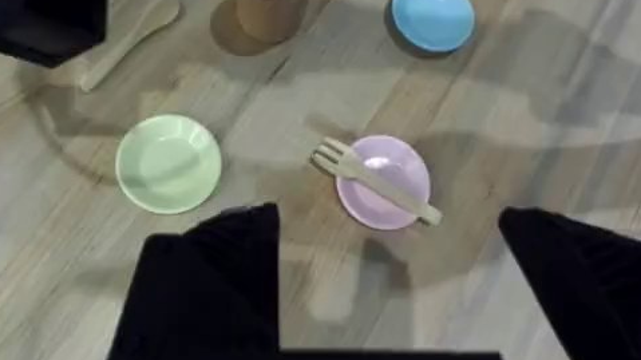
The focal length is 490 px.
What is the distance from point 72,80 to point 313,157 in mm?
203

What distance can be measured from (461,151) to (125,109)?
28.6cm

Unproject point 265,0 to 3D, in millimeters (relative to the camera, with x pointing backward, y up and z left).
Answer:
(-368, 136, 42)

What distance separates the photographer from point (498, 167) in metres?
0.442

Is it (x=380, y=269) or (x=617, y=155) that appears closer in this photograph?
(x=380, y=269)

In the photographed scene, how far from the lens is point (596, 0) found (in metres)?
0.522

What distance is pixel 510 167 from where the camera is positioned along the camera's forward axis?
44.5cm

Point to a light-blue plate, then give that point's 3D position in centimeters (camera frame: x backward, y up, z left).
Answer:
[432, 11], at (-46.4, 15.7, -10.3)

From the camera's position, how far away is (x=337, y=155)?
1.286ft

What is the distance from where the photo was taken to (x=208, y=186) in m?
0.368

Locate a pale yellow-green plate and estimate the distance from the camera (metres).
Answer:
(167, 165), 0.371 metres

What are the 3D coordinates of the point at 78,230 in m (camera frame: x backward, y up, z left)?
(-0.348, -0.038, 0.179)

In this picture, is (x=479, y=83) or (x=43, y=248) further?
(x=479, y=83)

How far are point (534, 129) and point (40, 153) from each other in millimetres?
421

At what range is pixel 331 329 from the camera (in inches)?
14.61

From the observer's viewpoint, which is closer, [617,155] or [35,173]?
[35,173]

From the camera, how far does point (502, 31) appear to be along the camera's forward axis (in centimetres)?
48.4

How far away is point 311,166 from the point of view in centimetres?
40.3

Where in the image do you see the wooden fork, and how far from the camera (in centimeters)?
(372, 177), 39.3 centimeters

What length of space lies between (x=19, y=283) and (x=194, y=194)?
0.138m

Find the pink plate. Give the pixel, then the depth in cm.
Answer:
[395,155], 41.3 cm
